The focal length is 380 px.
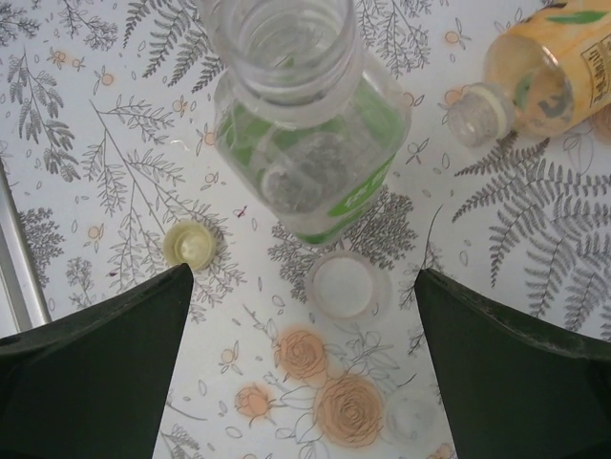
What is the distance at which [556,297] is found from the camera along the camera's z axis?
21.1 cm

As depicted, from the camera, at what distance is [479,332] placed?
0.312ft

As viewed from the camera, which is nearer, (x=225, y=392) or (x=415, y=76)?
(x=225, y=392)

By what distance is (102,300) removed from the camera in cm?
23.4

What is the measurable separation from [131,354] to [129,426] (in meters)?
0.019

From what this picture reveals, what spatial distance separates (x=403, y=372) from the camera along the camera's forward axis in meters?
0.212

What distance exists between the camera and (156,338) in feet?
0.379

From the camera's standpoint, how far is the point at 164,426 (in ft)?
0.718

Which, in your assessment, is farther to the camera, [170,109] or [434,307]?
[170,109]

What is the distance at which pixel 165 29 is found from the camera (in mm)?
261

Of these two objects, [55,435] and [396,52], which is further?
[396,52]

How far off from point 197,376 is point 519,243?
0.673 feet

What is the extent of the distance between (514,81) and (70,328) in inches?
8.94

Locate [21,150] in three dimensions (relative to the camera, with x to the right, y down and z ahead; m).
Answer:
(-0.197, -0.053, 0.256)

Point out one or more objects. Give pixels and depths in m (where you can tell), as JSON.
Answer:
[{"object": "pale yellowish cap", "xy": [189, 243], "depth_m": 0.234}, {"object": "greenish bottle", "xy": [315, 163]}, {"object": "white cap", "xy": [342, 285], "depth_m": 0.222}]

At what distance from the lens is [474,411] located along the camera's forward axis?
99mm

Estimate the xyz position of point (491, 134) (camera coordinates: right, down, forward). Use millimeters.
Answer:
(98, -50, 198)

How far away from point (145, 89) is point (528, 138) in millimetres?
250
